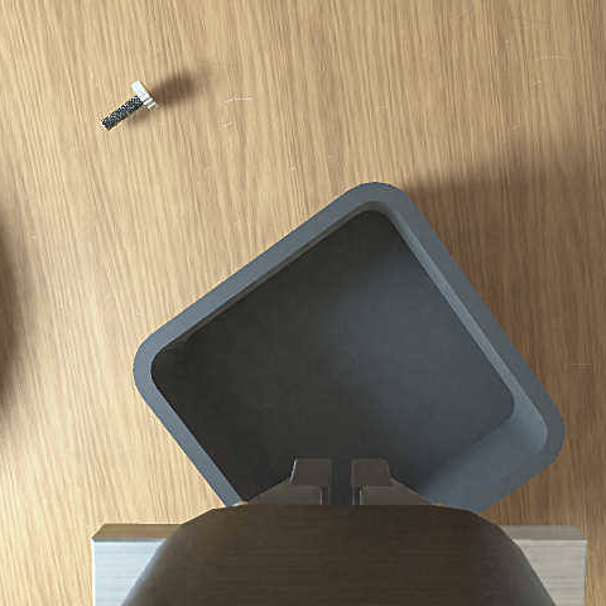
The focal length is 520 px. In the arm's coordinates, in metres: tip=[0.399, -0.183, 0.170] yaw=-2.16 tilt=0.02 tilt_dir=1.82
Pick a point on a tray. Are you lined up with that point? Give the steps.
Tray: at (351, 366)
Spot straight below the gripper: (345, 371)
Gap right in the image: about 0.003 m
Gap up in the image: about 0.003 m
Image right, in the arm's axes = (cos(yaw), sin(yaw)) = (cos(-2.16), sin(-2.16)) = (-0.556, -0.831)
Image up, in the arm's axes = (-sin(yaw), cos(yaw)) = (0.831, -0.556)
Move = gap right * image right + gap up * image up = 0.003 * (-0.556, -0.831) + 0.003 * (0.831, -0.556) = (0.001, -0.004) m
Target = tip + move = (0.399, -0.183) + (0.001, -0.004) = (0.400, -0.187) m
Length of the move = sqrt(0.001^2 + (-0.004)^2) = 0.004 m
Lined up (within 0.02 m)? 0.004 < 0.02, so yes
